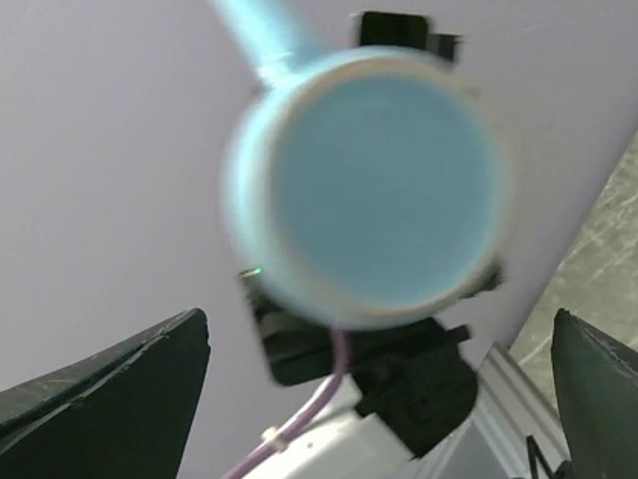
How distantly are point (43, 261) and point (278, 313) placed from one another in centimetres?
36.8

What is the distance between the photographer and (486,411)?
28.45 inches

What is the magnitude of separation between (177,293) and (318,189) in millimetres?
542

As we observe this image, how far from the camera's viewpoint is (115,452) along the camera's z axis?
4.19 inches

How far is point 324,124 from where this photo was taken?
12.5 centimetres

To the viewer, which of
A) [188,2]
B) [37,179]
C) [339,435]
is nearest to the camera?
[339,435]

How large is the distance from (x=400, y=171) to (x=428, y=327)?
0.25m

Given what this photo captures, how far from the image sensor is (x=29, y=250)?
602mm

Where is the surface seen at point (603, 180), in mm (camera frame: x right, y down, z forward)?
(331, -69, 663)

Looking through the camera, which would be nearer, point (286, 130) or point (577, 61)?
point (286, 130)

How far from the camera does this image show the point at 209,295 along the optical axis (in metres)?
0.65

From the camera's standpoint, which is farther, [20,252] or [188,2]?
[20,252]

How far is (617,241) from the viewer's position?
2.014 feet

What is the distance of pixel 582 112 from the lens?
636 millimetres

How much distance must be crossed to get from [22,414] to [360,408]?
0.29m

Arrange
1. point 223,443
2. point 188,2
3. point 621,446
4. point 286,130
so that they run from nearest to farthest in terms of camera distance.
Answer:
1. point 621,446
2. point 286,130
3. point 188,2
4. point 223,443

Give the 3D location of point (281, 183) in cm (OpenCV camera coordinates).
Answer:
(-0.7, -1.1, 12.6)

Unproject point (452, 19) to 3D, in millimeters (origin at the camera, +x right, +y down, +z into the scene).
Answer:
(131, -216, 579)

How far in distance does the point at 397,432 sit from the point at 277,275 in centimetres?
26.1

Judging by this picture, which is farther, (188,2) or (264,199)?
(188,2)

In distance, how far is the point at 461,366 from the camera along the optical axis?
0.35m

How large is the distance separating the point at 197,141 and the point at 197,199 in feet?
0.19

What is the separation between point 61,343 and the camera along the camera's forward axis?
2.113 feet
